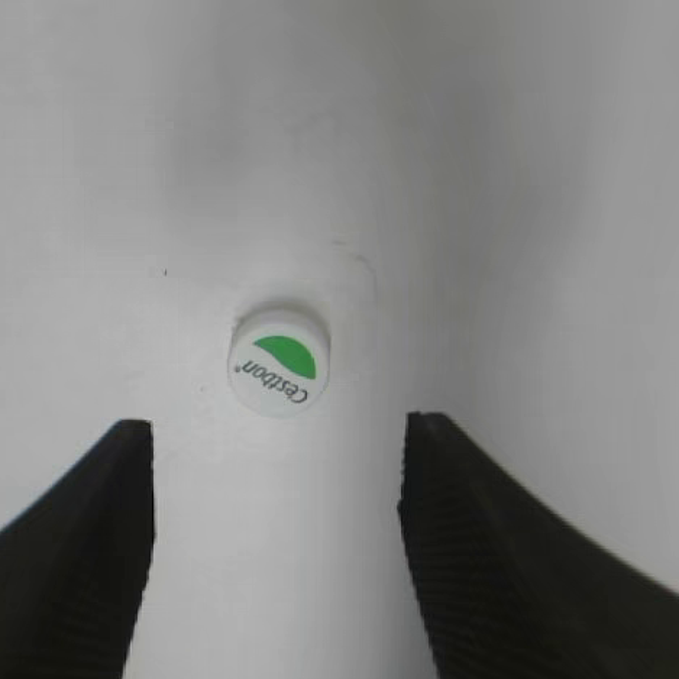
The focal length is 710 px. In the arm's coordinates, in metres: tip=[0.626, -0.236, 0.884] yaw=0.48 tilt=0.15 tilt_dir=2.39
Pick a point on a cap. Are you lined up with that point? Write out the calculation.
Cap: at (280, 365)
Spot straight below the gripper: (289, 329)
Offset right in the image ≈ -0.002 m
Offset up in the image ≈ -0.011 m
Image right, in the arm's axes = (cos(yaw), sin(yaw)) = (cos(0.48), sin(0.48)) = (0.887, 0.462)
Image up, in the arm's axes = (-sin(yaw), cos(yaw)) = (-0.462, 0.887)
Move = offset right × image right + offset up × image up = -0.002 × (0.887, 0.462) + (-0.011) × (-0.462, 0.887) = (0.003, -0.011) m
Target = tip + move = (0.626, -0.236) + (0.003, -0.011) = (0.629, -0.247) m
Distance to move = √(0.003² + (-0.011)²) = 0.011 m
Lined up (within 0.02 m)? 0.011 < 0.02, so yes
